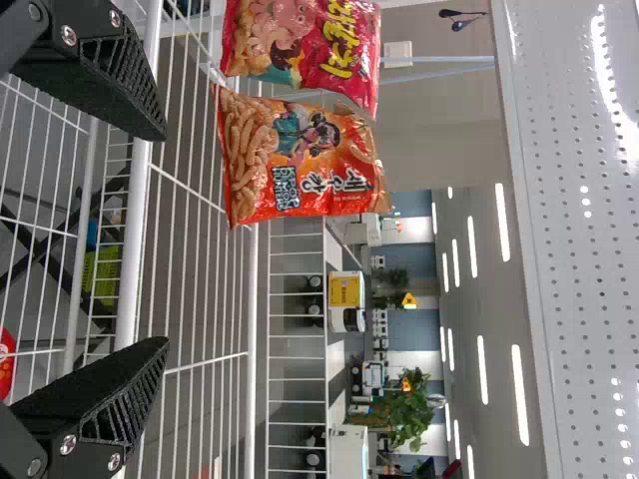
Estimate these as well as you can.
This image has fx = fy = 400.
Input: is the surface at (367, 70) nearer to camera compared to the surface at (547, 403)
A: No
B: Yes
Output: A
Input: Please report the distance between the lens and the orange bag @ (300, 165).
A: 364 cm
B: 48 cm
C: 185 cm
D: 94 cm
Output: B
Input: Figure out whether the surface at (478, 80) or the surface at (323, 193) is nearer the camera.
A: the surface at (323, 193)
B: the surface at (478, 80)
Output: A
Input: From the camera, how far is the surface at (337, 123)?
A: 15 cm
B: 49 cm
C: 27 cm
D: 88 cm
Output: B
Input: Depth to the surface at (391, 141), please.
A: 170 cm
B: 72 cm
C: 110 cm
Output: A
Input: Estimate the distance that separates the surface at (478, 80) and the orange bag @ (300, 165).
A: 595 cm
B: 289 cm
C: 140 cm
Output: C
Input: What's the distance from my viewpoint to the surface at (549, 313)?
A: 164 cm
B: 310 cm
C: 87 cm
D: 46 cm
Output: D
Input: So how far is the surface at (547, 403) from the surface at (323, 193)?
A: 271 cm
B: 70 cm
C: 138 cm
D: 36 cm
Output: D
